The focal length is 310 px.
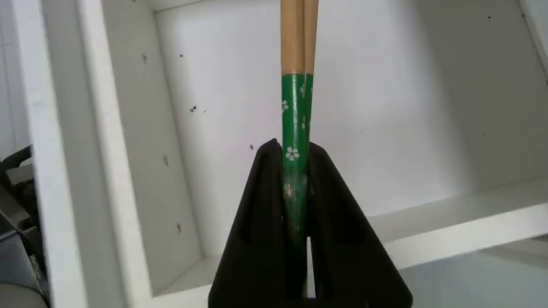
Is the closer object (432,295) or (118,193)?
(118,193)

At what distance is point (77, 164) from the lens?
0.611 feet

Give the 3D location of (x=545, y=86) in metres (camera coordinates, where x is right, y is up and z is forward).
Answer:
(0.283, 0.071, 0.328)

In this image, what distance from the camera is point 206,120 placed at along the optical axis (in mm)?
341

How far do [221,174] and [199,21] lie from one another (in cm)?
17.6

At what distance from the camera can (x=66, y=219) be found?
6.76 inches

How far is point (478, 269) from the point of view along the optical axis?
279 millimetres

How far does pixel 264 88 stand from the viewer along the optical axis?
344mm

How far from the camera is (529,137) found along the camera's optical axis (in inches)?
12.71

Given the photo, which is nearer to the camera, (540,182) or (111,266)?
(111,266)

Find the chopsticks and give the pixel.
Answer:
(294,92)

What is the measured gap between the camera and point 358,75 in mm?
342

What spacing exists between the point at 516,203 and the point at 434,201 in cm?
11.1

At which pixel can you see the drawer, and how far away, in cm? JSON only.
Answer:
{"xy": [61, 131], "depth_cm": 18.1}

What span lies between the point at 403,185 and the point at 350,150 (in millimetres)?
65

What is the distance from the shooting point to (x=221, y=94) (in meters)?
0.34

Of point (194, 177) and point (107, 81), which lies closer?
point (107, 81)

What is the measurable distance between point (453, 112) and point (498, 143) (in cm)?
5.5

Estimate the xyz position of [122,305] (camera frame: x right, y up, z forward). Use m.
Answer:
(-0.093, -0.093, 0.188)
